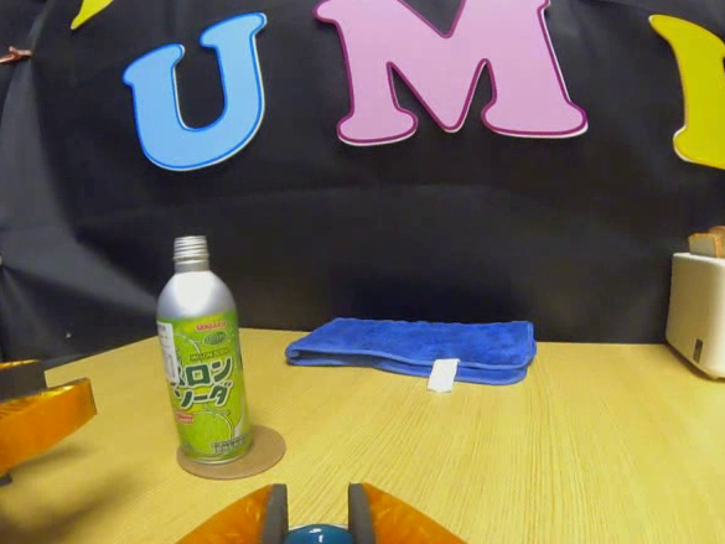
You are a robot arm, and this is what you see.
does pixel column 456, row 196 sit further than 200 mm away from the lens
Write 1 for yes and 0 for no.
1
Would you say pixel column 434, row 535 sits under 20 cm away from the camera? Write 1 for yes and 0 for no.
1
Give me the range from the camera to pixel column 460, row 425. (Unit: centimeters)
36.1 cm
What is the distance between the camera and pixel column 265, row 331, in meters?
0.807 m
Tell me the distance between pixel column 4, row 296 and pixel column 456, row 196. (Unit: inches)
40.6 in
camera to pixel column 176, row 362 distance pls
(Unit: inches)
10.5 in
